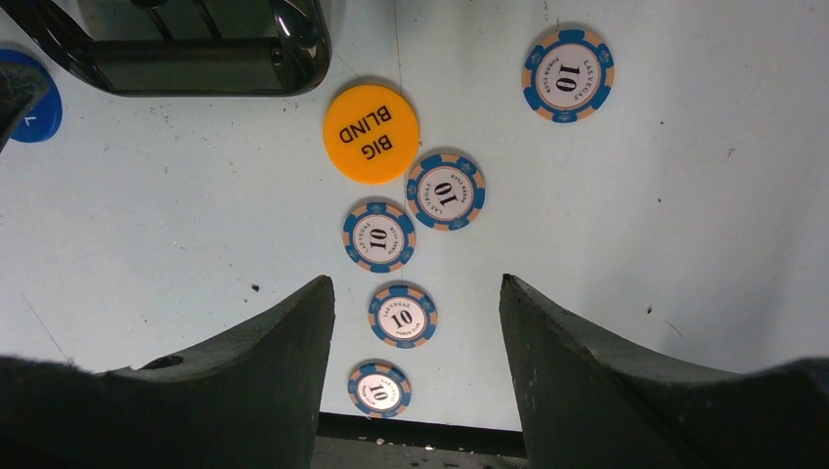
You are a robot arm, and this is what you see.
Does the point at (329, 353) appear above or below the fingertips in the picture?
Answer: below
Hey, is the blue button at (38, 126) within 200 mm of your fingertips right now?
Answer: no
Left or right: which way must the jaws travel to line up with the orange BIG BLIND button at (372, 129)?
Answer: left
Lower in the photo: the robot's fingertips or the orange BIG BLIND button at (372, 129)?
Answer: the robot's fingertips
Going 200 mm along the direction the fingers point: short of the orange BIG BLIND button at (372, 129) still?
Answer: no
